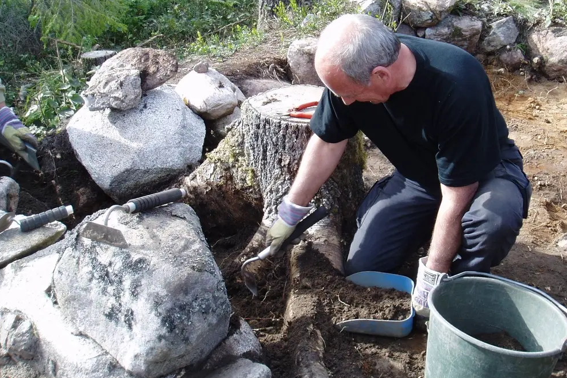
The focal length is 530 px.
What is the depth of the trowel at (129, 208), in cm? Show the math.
Endpoints: (98, 241), (179, 188)
True size ≈ 35.2 cm
Size in pixels = √((179 - 98)² + (241 - 188)²) = 97 px
Depth = focal length × true size / size in pixels = 530 × 35.2 / 97 = 192.3 cm
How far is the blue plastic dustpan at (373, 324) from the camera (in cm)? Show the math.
Endpoints: (335, 326), (413, 326)
True size ≈ 34.0 cm
Size in pixels = 413 - 335 = 78 px
Depth = focal length × true size / size in pixels = 530 × 34.0 / 78 = 231.0 cm
